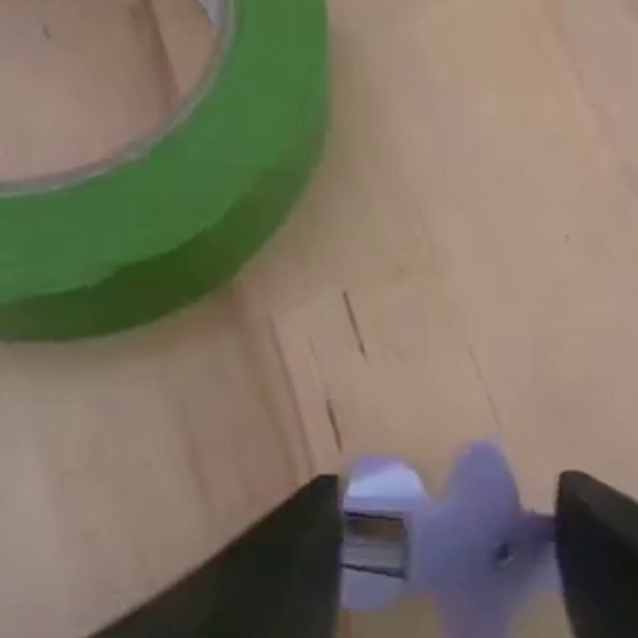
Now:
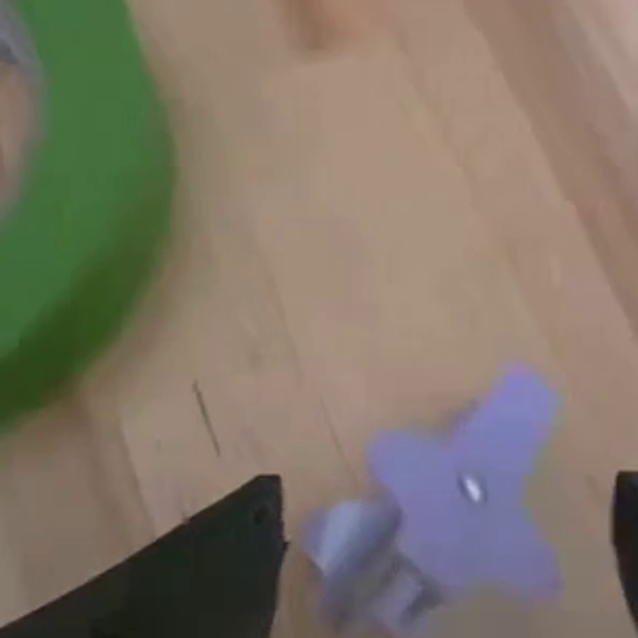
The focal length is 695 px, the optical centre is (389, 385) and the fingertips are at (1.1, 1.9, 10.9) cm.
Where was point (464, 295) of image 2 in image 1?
[596, 237]
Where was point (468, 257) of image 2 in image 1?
[600, 201]
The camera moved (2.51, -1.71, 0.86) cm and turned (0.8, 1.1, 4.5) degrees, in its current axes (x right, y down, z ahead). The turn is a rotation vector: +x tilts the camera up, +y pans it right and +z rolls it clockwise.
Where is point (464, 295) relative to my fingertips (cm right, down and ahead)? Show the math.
Same point in image 1: (596, 237)
Lens distortion: small
Corrected for the turn = (596, 237) rotated by (-0.8, -1.1, -4.5) degrees = (569, 233)
Disparity in x = 569 - 464 = 105 px
Pixels from centre = 569 - 389 = 180 px
Depth = (focal length · move right - pixels from centre · move ahead) / disparity = (695 · 2.51 - 180 · 0.86) / 105 = (1744.45 - 154.8) / 105 = 1589.65 / 105 = 15.1 cm
Right of the camera = (x - centre x) · depth / focal length = (464 - 389) · 15.1 / 695 = 1.6 cm
Down from the camera = (y - centre y) · depth / focal length = (295 - 385) · 15.1 / 695 = -2.0 cm
From the fingertips = (right, down, depth) - fingertips = (1.6, -2.0, 15.1) - (1.1, 1.9, 10.9) = (0.5, -3.9, 4.2) cm
Is that point where the fingertips would close? no
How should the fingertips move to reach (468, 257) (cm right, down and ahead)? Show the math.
Same point in image 1: (600, 201)
Lens distortion: small
Corrected for the turn = (600, 201) rotated by (-0.8, -1.1, -4.5) degrees = (570, 197)
Disparity in x = 570 - 468 = 102 px
Pixels from centre = 570 - 389 = 181 px
Depth = (focal length · move right - pixels from centre · move ahead) / disparity = (695 · 2.51 - 181 · 0.86) / 102 = (1744.45 - 155.66) / 102 = 1588.79 / 102 = 15.6 cm
Right of the camera = (x - centre x) · depth / focal length = (468 - 389) · 15.6 / 695 = 1.8 cm
Down from the camera = (y - centre y) · depth / focal length = (257 - 385) · 15.6 / 695 = -2.9 cm
From the fingertips = (right, down, depth) - fingertips = (1.8, -2.9, 15.6) - (1.1, 1.9, 10.9) = (0.7, -4.8, 4.7) cm
Is that point where the fingertips would close? no
